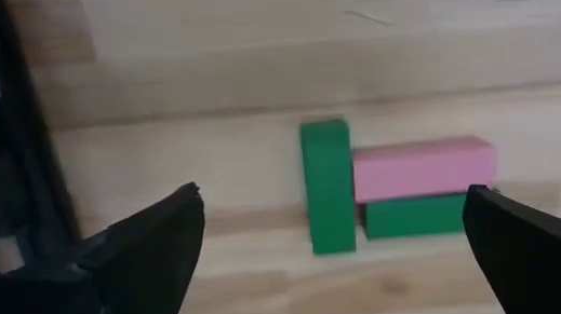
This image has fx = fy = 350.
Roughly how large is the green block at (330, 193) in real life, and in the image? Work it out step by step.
Real size ≈ 7.3 cm
Edge pixels: (323, 121), (336, 251)
Size in pixels = √((336 - 323)² + (251 - 121)²) = 131 px
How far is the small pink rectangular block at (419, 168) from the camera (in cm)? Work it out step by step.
Real size ≈ 7.5 cm
Edge pixels: (353, 176), (495, 161)
Size in pixels = √((495 - 353)² + (176 - 161)²) = 143 px
Depth = focal length × real size / size in pixels = 350 × 7.5 / 143 = 18.4 cm
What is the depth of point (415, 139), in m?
0.190
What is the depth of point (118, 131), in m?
0.182
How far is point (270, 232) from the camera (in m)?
0.205
